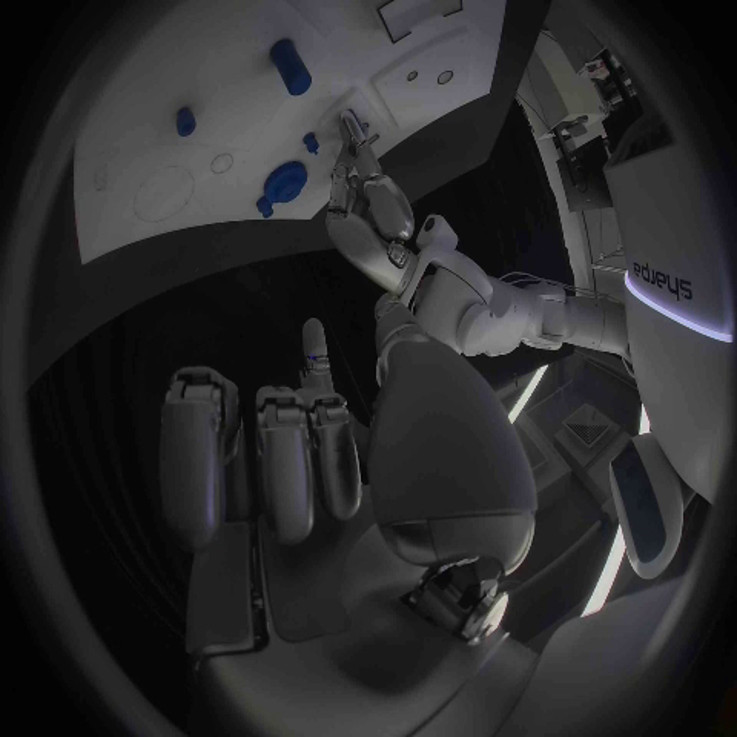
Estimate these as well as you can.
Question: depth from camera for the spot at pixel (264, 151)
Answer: The camera is 6.2 inches from the spot at pixel (264, 151).

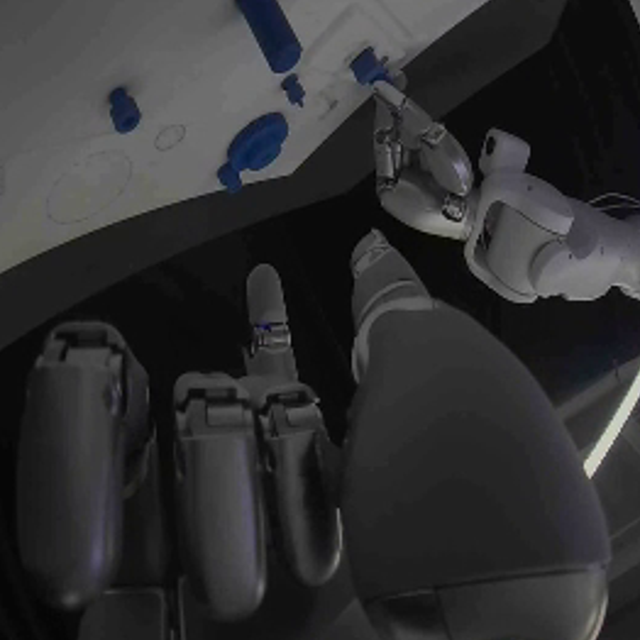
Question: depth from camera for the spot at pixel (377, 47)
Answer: The camera is 9.7 inches from the spot at pixel (377, 47).

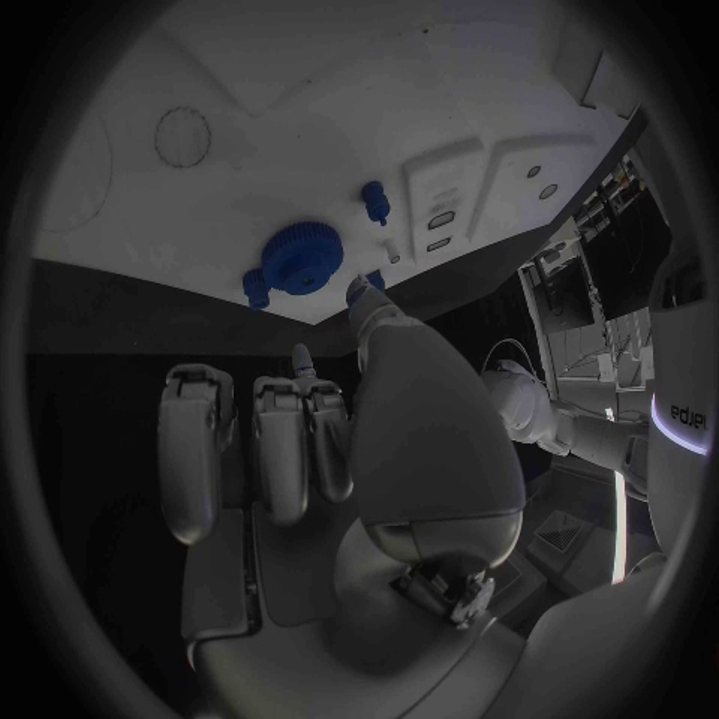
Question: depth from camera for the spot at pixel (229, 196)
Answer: The camera is 2.9 inches from the spot at pixel (229, 196).

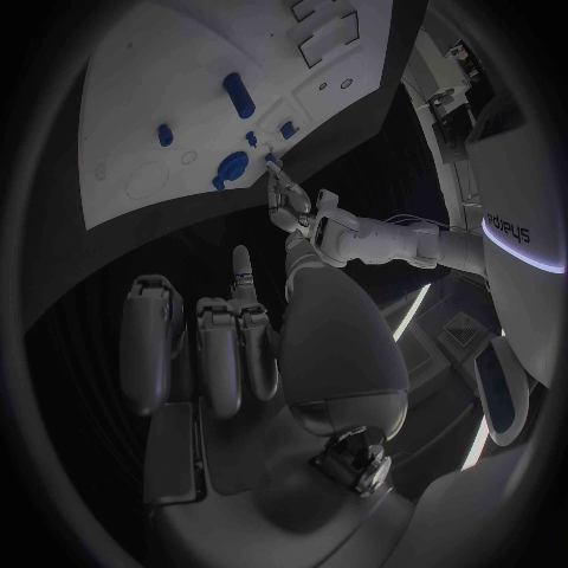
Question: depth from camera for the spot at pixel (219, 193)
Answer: The camera is 13.6 inches from the spot at pixel (219, 193).

